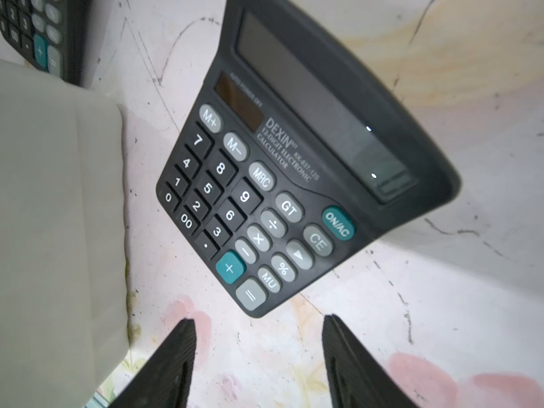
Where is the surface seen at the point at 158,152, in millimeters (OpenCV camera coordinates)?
(-93, -39, 179)

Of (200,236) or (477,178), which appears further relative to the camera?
(200,236)

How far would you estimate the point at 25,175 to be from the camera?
4.70 inches

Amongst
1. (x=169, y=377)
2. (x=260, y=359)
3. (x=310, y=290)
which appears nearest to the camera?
(x=169, y=377)

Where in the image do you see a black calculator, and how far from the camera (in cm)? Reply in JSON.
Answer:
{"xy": [286, 177], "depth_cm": 11.9}

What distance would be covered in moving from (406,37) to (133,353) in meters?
0.336

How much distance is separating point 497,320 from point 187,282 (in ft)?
0.649

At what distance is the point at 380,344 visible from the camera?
0.475 ft

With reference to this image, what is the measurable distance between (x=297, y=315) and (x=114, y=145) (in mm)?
187

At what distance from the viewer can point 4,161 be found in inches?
4.32

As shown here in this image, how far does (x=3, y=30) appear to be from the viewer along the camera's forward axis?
0.200 metres

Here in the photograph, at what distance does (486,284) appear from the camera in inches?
4.75

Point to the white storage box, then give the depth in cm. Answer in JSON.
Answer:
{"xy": [22, 212], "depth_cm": 12.0}

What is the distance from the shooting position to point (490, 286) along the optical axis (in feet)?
0.394

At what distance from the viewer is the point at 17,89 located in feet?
0.368

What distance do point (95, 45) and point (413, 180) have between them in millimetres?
252

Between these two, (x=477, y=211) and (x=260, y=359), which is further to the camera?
(x=260, y=359)

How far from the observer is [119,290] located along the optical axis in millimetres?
206

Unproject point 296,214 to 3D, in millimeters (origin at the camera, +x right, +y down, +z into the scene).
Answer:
(12, 5, 122)
